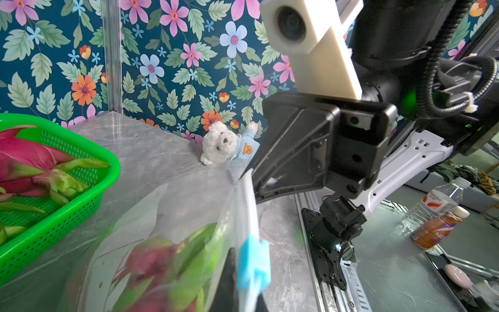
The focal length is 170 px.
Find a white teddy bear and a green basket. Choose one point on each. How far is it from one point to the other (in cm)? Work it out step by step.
White teddy bear: pixel (226, 145), depth ≈ 54.8 cm
Green basket: pixel (51, 226), depth ≈ 22.4 cm
Offset across the image ≈ 23.0 cm
Depth offset = 54.8 - 22.4 = 32.4 cm
Distance = sqrt(offset across the image^2 + depth offset^2) = sqrt(23.0^2 + 32.4^2) = 39.7 cm
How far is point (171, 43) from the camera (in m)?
0.571
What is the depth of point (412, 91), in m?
0.169
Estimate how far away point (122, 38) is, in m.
0.576
